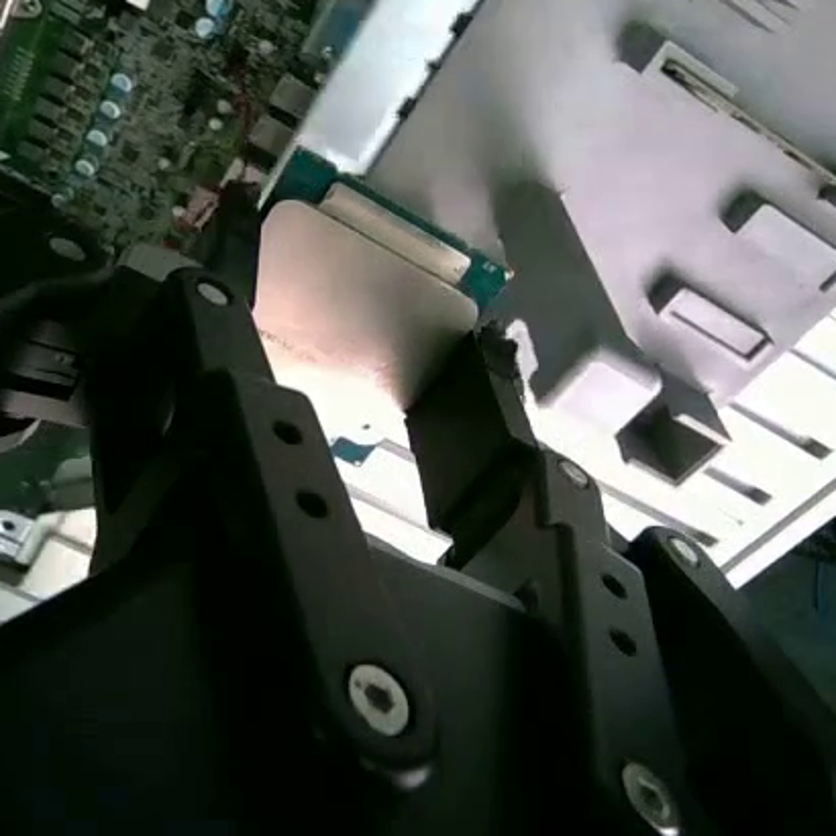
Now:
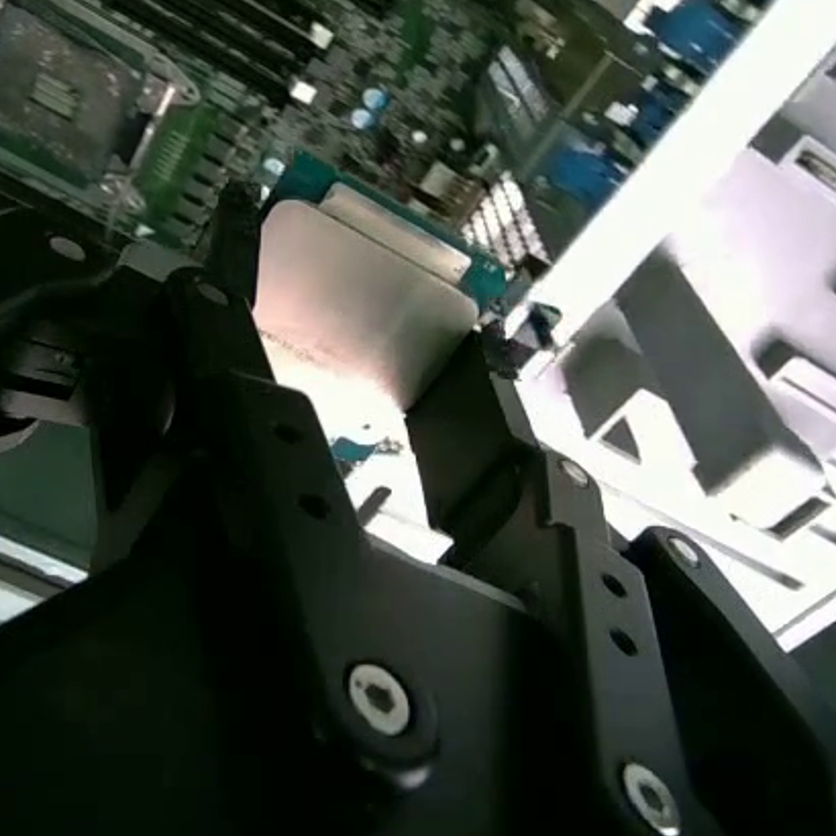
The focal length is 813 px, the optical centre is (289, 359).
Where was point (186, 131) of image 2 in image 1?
[31, 46]
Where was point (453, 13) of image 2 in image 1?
out of view
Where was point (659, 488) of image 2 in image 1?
[561, 436]
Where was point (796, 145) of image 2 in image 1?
[658, 52]
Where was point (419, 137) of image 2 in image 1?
[266, 47]
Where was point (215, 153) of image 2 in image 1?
[62, 70]
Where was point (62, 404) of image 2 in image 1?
on the gripper
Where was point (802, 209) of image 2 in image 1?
[681, 128]
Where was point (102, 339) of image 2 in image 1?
on the gripper
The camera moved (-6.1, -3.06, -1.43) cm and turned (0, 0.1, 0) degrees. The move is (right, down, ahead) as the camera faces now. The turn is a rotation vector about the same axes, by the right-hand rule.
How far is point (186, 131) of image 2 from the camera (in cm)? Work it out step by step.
Match in image 1: (31, 46)
Lens distortion: small
With the camera's turn undone = (31, 46) rotated by (0, -0.1, 0) degrees = (29, 46)
Shift in x = 29 - 186 = -157 px
Pixels from centre = 29 - 289 = -260 px
Depth = (focal length × move right - pixels from centre × move ahead) / shift = (813 × (-6.1) - (-260) × (-1.43)) / (-157) = (-4959.3 - 371.8) / (-157) = -5331.1 / (-157) = 34.0 cm
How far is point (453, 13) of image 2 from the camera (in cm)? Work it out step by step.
Match in image 1: out of view, so can't triangulate
Depth ≈ 30.5 cm
